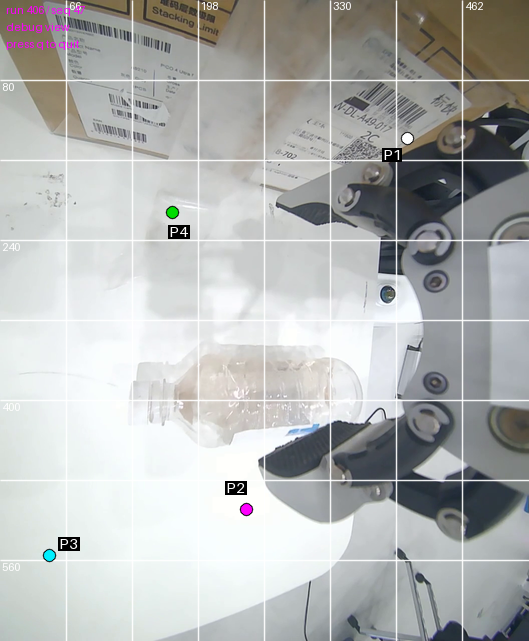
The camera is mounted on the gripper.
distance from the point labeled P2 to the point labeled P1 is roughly 13 inches
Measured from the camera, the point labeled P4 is 7 inches away.
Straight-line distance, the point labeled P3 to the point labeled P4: 11 inches.
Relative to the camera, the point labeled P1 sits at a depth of 6 inches.
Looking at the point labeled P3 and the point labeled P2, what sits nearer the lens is the point labeled P3.
